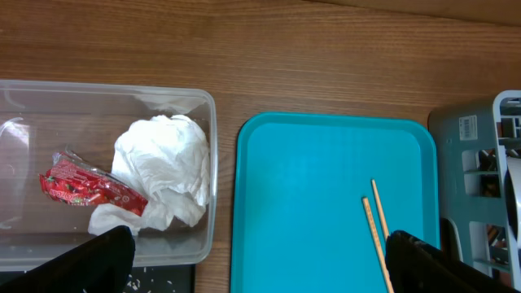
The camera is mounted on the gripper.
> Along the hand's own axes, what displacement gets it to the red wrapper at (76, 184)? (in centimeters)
left 22.8 centimeters, down 11.1 centimeters, forward 19.9 centimeters
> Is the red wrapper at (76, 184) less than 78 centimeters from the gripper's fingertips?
yes
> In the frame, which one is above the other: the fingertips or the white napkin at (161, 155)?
the white napkin at (161, 155)
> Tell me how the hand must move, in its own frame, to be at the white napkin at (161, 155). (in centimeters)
left 13.1 centimeters, down 9.0 centimeters, forward 23.6 centimeters
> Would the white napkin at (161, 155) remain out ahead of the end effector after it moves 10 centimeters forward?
yes
